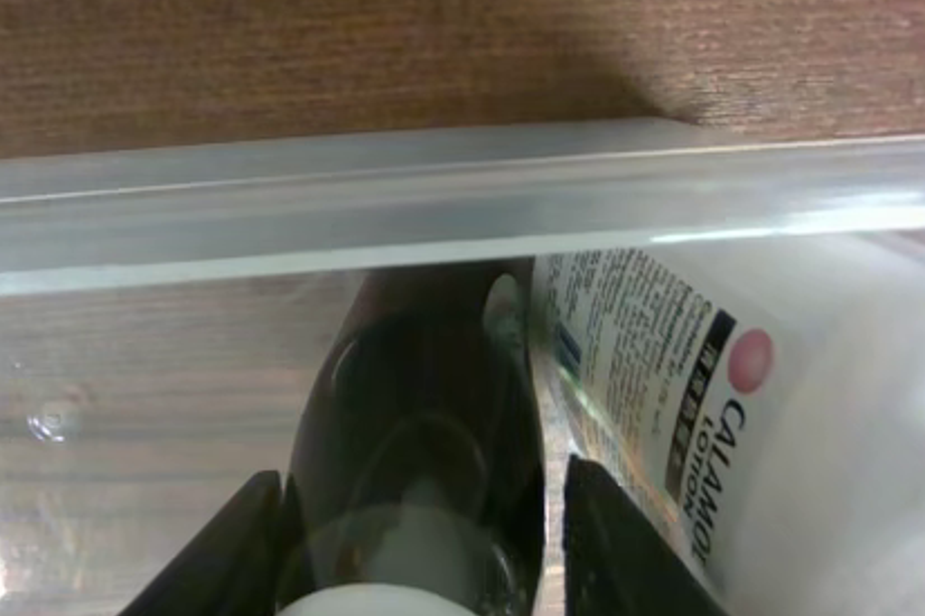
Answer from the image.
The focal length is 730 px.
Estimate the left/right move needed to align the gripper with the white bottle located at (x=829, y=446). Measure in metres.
0.038 m right

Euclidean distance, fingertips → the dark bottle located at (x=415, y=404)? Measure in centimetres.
About 1.4 cm

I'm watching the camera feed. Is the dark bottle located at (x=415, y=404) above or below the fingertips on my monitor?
Above

